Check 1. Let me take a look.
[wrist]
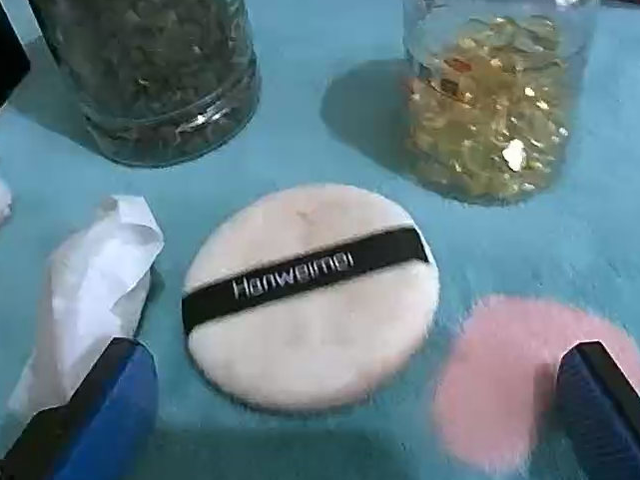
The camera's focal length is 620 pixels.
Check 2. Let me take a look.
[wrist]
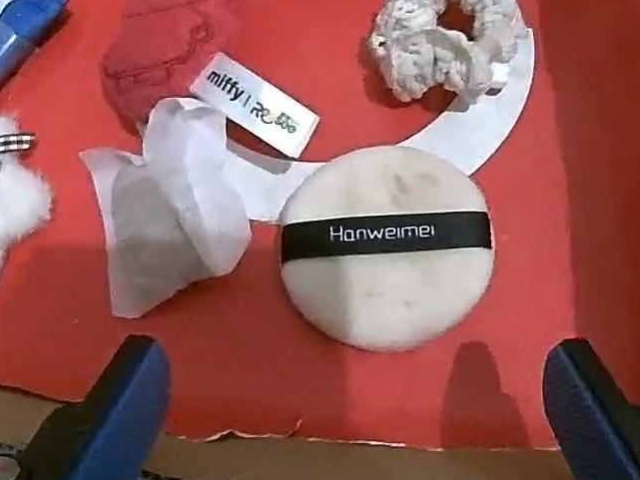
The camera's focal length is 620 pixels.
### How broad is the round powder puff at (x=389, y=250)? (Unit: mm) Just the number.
52

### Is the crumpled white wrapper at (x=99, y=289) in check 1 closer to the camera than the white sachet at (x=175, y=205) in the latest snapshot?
yes

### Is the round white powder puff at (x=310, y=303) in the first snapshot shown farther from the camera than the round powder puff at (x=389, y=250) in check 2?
no

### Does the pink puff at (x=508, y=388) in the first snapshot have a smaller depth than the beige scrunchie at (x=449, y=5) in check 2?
yes

